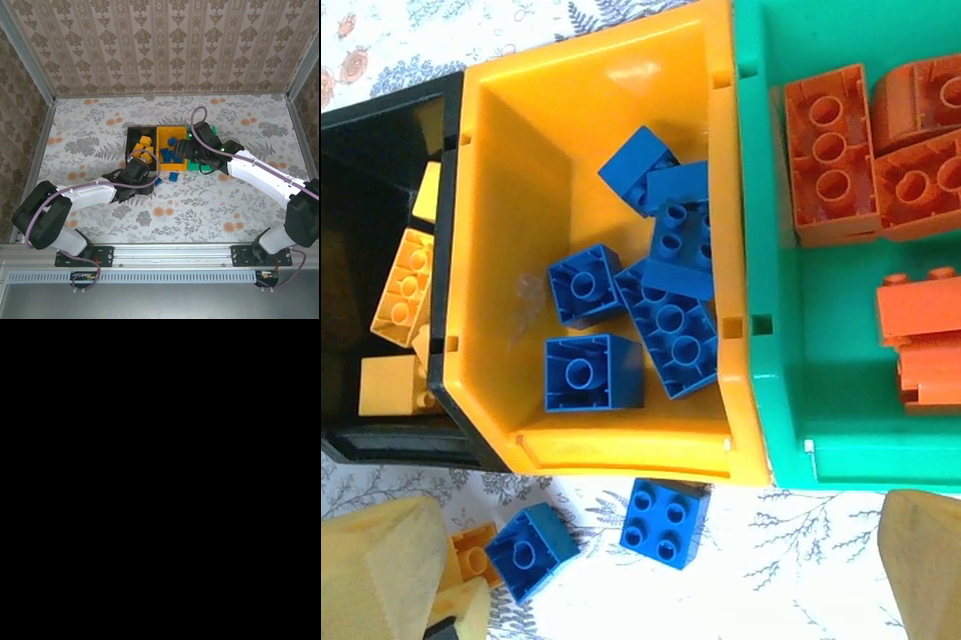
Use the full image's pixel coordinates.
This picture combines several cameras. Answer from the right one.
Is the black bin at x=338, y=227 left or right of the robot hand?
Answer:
Left
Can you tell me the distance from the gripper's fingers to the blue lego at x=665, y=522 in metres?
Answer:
Approximately 0.143 metres
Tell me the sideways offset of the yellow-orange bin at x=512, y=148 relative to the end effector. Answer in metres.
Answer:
0.065 metres to the left
